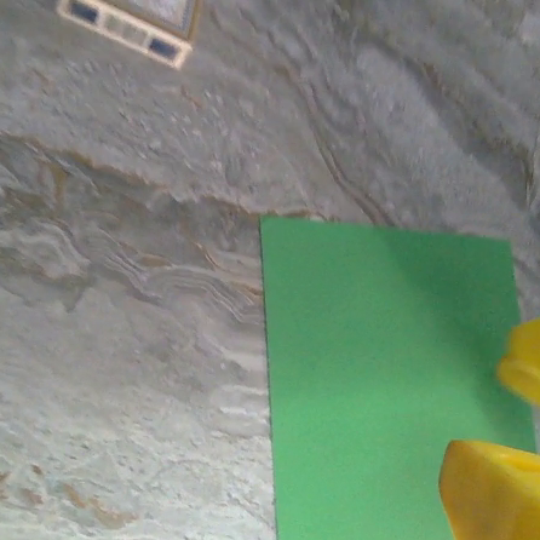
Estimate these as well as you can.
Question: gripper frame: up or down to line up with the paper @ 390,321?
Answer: Down.

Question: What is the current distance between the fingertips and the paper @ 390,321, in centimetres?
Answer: Roughly 20.1 centimetres.

